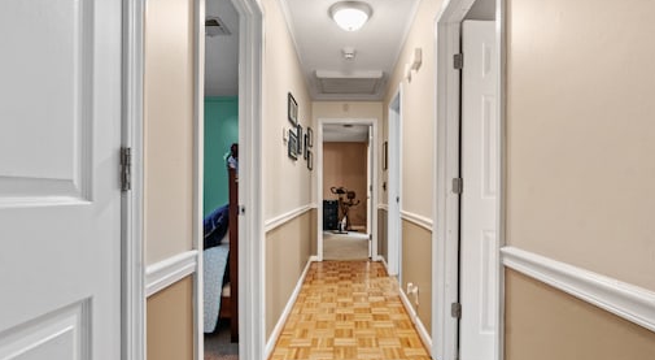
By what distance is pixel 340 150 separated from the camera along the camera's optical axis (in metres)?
10.4

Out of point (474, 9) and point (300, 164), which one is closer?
point (474, 9)

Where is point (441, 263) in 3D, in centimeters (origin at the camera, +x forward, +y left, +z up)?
(226, -64, -46)

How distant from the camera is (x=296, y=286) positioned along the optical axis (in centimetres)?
373

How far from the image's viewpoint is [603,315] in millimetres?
808

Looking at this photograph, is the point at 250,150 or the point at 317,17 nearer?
the point at 250,150

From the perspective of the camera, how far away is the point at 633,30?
731 mm

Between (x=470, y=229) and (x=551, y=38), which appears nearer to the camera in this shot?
(x=551, y=38)

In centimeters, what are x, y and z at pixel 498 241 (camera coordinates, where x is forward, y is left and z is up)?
(132, -56, -20)

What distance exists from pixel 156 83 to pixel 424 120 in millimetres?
1968

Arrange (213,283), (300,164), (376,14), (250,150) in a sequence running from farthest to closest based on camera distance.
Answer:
(300,164) > (376,14) > (213,283) > (250,150)

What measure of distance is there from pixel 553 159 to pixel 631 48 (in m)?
0.33

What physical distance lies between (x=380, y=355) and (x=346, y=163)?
26.5 ft

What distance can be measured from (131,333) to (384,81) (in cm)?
436

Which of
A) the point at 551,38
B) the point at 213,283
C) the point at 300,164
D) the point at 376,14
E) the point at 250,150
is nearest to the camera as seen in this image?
the point at 551,38

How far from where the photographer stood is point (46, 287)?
66cm

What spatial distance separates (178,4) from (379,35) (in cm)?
260

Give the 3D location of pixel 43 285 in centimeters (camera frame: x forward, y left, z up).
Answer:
(65, 43, -16)

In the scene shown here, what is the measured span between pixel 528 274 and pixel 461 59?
4.82ft

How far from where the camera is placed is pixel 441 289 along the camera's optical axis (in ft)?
7.43

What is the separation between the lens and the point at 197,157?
4.31 ft

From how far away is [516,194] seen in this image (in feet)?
4.00

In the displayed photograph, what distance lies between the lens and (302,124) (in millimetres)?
4394
